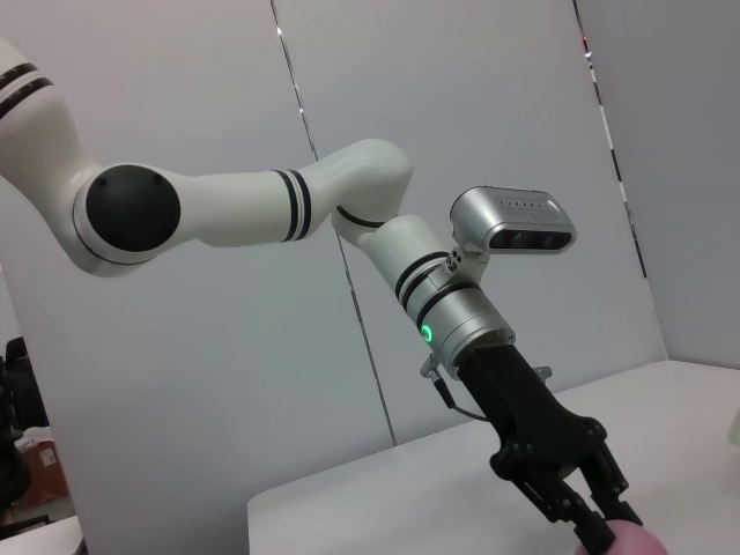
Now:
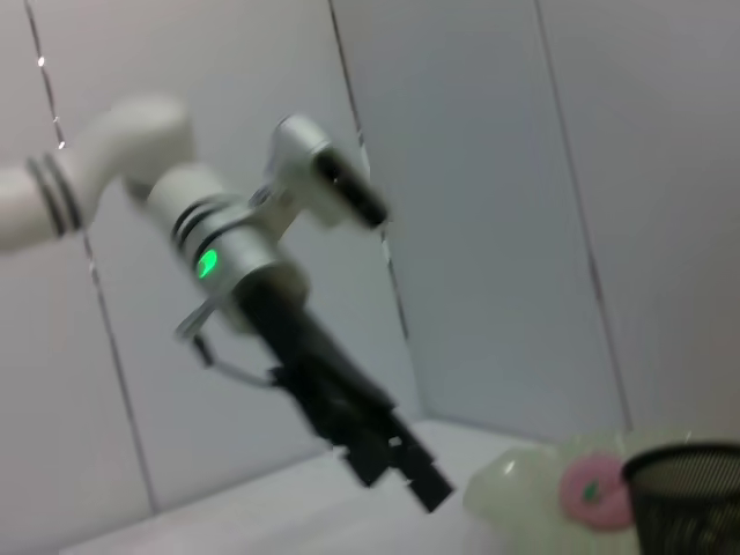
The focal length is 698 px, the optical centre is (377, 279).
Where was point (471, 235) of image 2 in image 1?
[724, 146]
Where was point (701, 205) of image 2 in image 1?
out of view
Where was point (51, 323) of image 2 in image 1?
[298, 264]
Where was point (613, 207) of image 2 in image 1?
out of view
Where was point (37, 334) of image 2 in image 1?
[287, 275]
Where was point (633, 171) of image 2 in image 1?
out of view
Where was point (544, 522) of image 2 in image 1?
out of view
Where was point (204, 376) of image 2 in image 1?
hidden
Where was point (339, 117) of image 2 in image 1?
[562, 36]
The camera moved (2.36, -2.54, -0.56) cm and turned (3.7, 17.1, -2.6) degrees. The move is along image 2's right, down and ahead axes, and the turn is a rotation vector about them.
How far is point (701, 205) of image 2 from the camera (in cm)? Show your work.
In image 1: out of view, so can't triangulate
Depth ~ 57.5 cm
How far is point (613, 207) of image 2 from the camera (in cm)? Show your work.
In image 1: out of view, so can't triangulate
Depth ~ 65.2 cm
